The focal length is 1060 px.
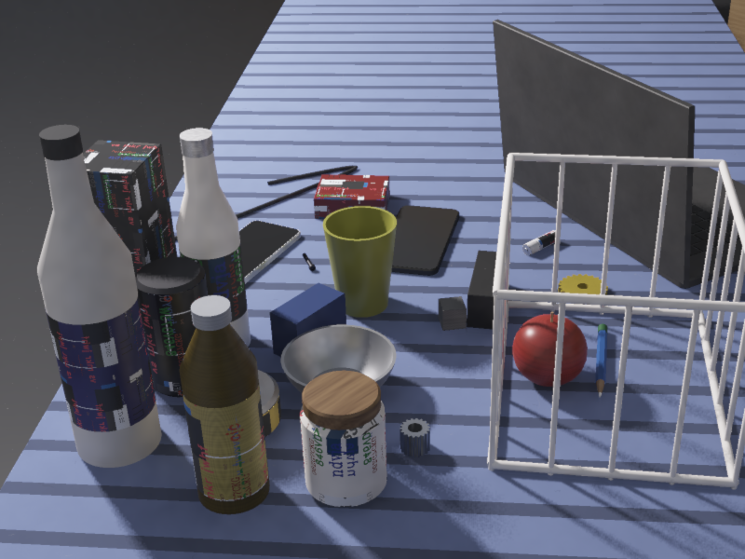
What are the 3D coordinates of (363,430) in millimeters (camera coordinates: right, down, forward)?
(-7, 120, 839)

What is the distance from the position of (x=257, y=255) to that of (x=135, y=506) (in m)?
0.415

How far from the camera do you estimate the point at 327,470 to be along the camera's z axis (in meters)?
0.854

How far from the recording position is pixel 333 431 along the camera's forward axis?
0.836 meters

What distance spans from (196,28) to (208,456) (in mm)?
3443

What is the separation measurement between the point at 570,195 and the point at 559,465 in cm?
47.1

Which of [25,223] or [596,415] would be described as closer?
[596,415]

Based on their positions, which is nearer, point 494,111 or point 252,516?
point 252,516

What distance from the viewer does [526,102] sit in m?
1.295

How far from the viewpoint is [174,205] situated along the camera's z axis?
1.374 meters

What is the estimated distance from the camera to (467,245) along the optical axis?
125.8cm

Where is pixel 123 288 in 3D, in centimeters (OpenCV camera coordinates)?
(-20.2, 0.7, 86.1)

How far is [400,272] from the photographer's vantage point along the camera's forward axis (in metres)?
1.205

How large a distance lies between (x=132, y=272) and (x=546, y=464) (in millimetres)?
384

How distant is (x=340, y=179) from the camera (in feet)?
4.462

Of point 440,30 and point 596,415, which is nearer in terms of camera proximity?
point 596,415

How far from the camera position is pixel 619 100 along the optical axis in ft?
3.698
